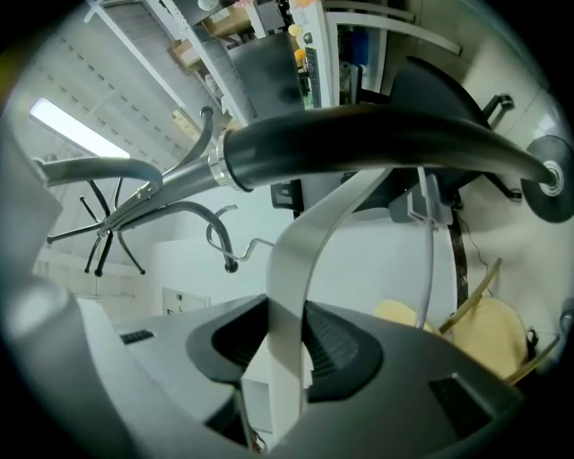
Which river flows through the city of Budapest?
The Danube flows through Budapest.
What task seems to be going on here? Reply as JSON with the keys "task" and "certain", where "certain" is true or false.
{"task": "moving the gripper near a dark stand with curved hooks, perhaps to hang something on it or take something off", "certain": false}
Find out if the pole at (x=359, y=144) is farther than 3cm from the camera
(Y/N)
Y
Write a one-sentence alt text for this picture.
A fisheye view past a grey gripper shows a dark pole with curved hooks at one end, in a room with an office chair and cluttered shelves.
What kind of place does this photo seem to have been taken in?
It looks like an indoor office or lab with a pale floor, a ceiling light and cluttered shelves or desks.
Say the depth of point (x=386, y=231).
Approximately 61.7cm.
